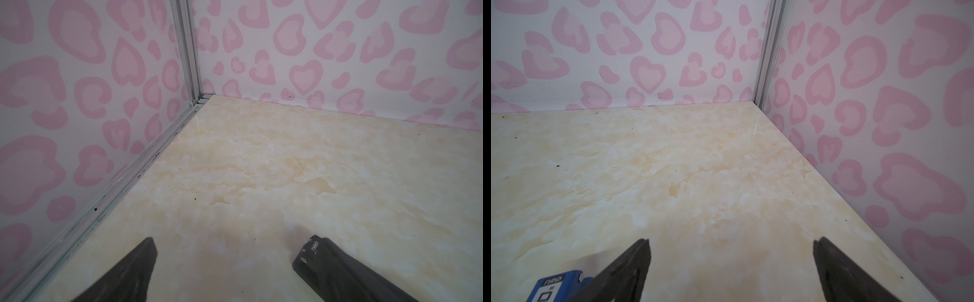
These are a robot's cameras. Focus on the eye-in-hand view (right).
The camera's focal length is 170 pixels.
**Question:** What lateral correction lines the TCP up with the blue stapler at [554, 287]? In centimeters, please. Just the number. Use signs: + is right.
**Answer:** -12.8

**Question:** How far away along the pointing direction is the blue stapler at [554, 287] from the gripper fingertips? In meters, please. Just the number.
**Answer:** 0.008

